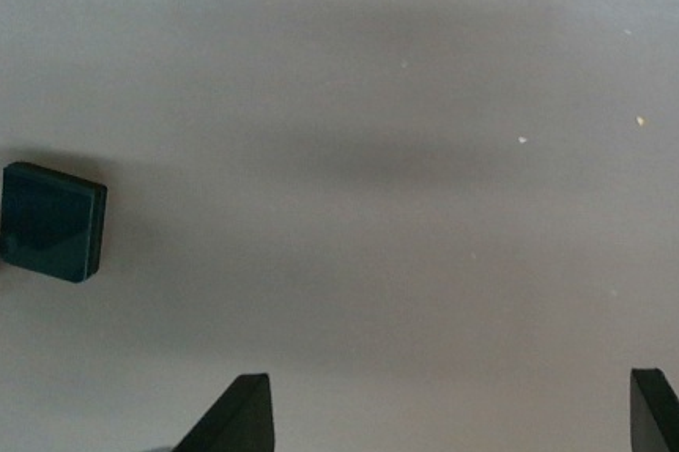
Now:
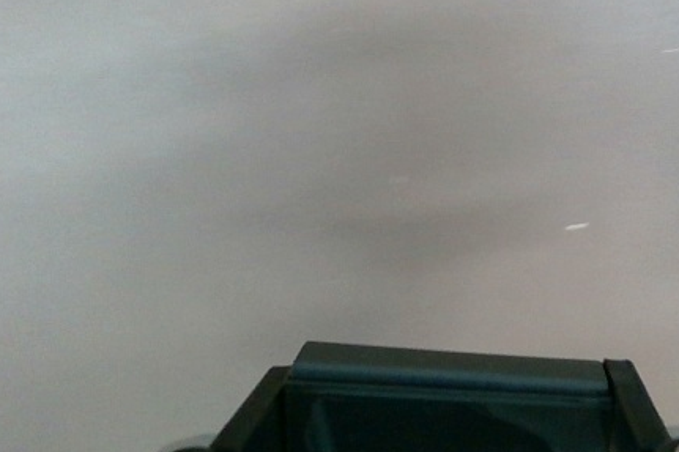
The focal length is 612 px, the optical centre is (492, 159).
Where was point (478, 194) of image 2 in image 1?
[459, 94]
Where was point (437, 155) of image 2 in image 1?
[439, 55]
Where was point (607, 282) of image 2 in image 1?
[531, 191]
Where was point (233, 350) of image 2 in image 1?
[235, 158]
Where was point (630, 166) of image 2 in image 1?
[575, 108]
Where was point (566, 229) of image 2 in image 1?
[514, 140]
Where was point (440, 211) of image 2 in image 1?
[427, 98]
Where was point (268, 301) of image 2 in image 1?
[275, 128]
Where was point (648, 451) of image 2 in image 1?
on the gripper
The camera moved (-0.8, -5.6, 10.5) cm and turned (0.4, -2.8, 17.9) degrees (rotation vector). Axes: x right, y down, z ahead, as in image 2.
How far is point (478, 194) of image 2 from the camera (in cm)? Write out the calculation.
Same point in image 1: (459, 94)
Lens distortion: small
Without the rotation = (459, 94) rotated by (-0.4, 2.8, -17.9) degrees = (471, 107)
Shift in y = 107 - 194 = -87 px
Pixels from centre = 107 - 159 = -52 px
Depth = (focal length * move down - pixels from centre * move ahead) / shift = (612 * (-5.6) - (-52) * 10.5) / (-87) = (-3427.2 - (-546)) / (-87) = -2881.2 / (-87) = 33.1 cm
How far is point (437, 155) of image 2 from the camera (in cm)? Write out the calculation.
Same point in image 1: (439, 55)
Lens distortion: small
Without the rotation = (439, 55) rotated by (-0.4, 2.8, -17.9) degrees = (440, 76)
Shift in y = 76 - 155 = -79 px
Pixels from centre = 76 - 159 = -83 px
Depth = (focal length * move down - pixels from centre * move ahead) / shift = (612 * (-5.6) - (-83) * 10.5) / (-79) = (-3427.2 - (-871.5)) / (-79) = -2555.7 / (-79) = 32.4 cm
